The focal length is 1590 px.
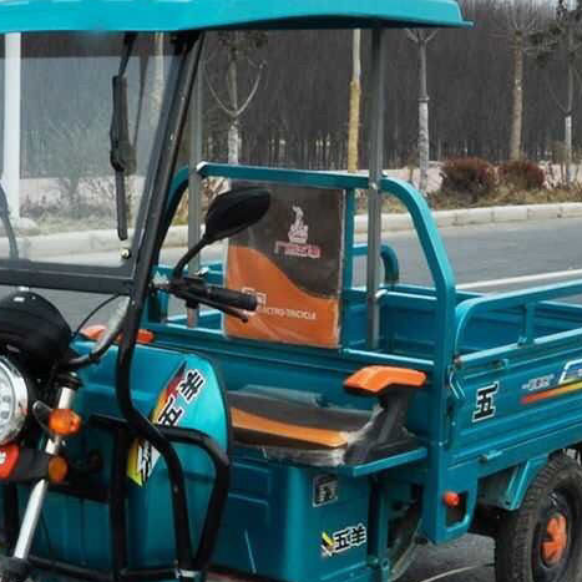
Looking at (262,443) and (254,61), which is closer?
(262,443)

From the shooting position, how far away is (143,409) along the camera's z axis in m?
3.92

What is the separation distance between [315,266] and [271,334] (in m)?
0.28

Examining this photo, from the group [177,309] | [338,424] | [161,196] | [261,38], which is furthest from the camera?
[261,38]

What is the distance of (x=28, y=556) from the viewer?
3.76 m

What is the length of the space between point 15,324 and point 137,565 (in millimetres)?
683

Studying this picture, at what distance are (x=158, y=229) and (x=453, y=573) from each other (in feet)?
7.02

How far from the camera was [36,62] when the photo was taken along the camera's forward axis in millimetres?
3956

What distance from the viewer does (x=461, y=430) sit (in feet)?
15.0

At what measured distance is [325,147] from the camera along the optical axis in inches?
1122

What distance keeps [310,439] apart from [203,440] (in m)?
0.49

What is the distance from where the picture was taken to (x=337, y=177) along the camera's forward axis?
4686 millimetres

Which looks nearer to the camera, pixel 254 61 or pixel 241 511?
pixel 241 511

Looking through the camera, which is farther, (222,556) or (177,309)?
(177,309)

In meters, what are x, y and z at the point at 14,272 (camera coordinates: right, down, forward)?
(-0.68, -0.05, 3.89)

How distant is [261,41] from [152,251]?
11.3 meters

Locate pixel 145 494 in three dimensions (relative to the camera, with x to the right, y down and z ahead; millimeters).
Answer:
(-356, 496, 3851)

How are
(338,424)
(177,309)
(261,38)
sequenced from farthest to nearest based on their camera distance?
(261,38) > (177,309) > (338,424)

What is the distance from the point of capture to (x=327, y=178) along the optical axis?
4697 mm

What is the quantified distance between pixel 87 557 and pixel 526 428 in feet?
5.11

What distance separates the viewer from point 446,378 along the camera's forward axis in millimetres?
4442

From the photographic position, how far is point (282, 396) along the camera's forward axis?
4.75 metres

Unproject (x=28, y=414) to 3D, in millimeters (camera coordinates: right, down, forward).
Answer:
(-618, 290, 3703)
